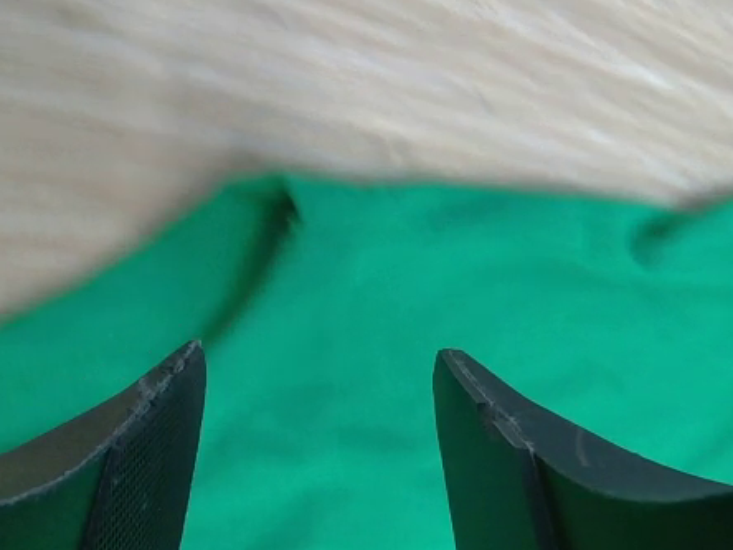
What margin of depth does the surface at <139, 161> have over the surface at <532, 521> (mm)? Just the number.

100

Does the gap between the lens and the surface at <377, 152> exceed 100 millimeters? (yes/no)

Yes.

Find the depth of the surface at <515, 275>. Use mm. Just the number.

248

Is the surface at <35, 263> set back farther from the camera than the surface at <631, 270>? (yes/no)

No.

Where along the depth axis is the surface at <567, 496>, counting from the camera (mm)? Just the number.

69

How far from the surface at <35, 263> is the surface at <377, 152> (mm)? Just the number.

109

